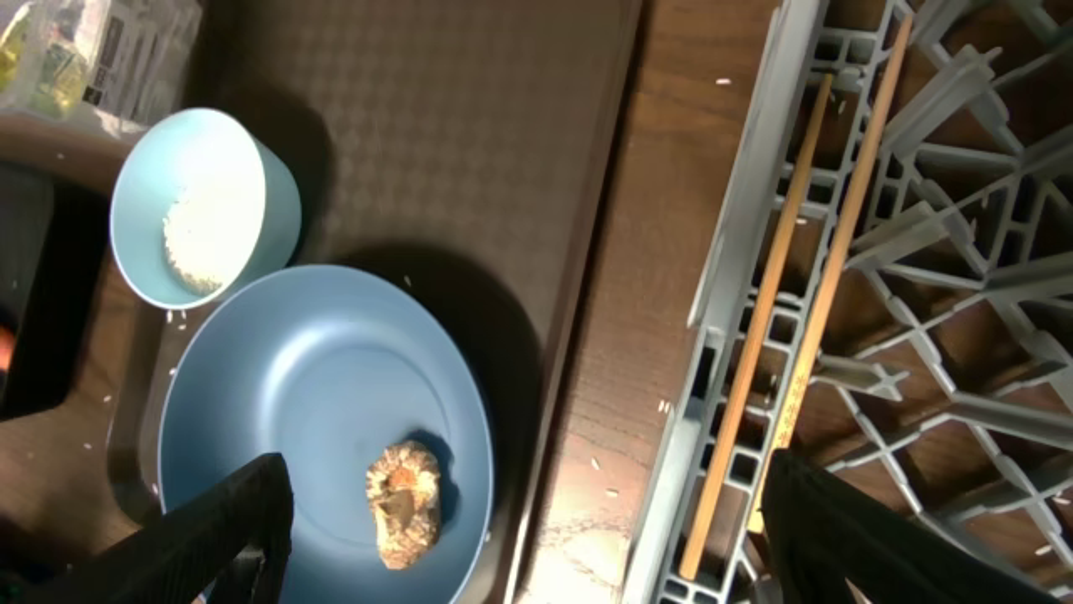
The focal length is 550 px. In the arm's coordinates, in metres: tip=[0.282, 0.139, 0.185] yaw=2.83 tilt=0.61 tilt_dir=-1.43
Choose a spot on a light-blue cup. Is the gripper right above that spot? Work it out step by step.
Light-blue cup: at (195, 150)
Going straight down, the gripper lands at: (642, 409)
Offset right in the image ≈ -0.275 m
Offset up in the image ≈ 0.156 m
Image right, in the arm's axes = (cos(yaw), sin(yaw)) = (cos(2.83), sin(2.83)) = (-0.952, 0.307)
Image up, in the arm's axes = (-sin(yaw), cos(yaw)) = (-0.307, -0.952)
Move = offset right × image right + offset up × image up = -0.275 × (-0.952, 0.307) + 0.156 × (-0.307, -0.952) = (0.214, -0.233) m
Goal = tip + move = (0.282, 0.139) + (0.214, -0.233) = (0.496, -0.094) m
Length of the move = √(0.214² + (-0.233)²) = 0.316 m
Lined up (within 0.02 m)? 0.316 ≥ 0.02, so no
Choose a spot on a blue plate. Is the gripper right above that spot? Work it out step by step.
Blue plate: at (322, 376)
Going straight down, the gripper lands at: (642, 409)
Offset right in the image ≈ -0.189 m
Offset up in the image ≈ 0.014 m
Image right, in the arm's axes = (cos(yaw), sin(yaw)) = (cos(2.83), sin(2.83)) = (-0.952, 0.307)
Image up, in the arm's axes = (-sin(yaw), cos(yaw)) = (-0.307, -0.952)
Move = offset right × image right + offset up × image up = -0.189 × (-0.952, 0.307) + 0.014 × (-0.307, -0.952) = (0.176, -0.071) m
Goal = tip + move = (0.282, 0.139) + (0.176, -0.071) = (0.458, 0.068) m
Length of the move = √(0.176² + (-0.071)²) = 0.190 m
Lined up (within 0.02 m)? 0.190 ≥ 0.02, so no
